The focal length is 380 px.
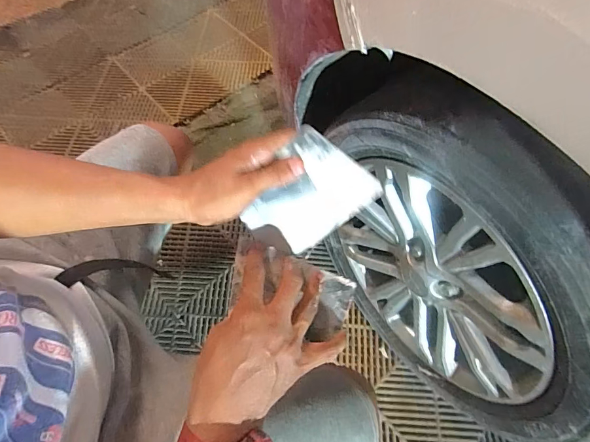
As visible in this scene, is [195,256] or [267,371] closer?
[267,371]

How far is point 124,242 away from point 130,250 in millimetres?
14

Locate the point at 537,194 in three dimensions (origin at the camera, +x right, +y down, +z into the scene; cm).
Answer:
(22.0, -2.4, 34.6)

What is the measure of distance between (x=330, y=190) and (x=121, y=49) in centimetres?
122.0

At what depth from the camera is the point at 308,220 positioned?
0.41m

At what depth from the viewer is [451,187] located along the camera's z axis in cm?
42.2

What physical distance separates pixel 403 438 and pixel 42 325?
663mm

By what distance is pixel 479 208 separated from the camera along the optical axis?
1.308 feet

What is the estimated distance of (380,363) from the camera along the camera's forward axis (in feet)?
2.61

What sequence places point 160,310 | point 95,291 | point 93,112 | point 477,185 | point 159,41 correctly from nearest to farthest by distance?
point 477,185
point 95,291
point 160,310
point 93,112
point 159,41

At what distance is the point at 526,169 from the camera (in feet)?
1.15

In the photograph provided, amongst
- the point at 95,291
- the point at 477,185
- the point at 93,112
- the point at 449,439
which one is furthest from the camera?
the point at 93,112

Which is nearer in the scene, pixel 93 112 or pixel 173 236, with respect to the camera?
pixel 173 236

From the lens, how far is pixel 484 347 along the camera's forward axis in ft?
1.78

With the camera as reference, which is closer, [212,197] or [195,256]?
[212,197]

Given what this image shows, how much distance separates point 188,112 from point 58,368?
931 millimetres

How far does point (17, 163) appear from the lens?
1.133ft

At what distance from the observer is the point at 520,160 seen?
0.35 meters

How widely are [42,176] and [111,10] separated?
4.343 ft

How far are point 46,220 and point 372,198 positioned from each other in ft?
1.06

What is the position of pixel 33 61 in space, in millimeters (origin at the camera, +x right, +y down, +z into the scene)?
(-859, -525, 1248)

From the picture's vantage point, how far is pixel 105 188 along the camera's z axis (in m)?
0.37

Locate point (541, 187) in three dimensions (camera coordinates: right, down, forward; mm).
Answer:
(223, -30, 344)
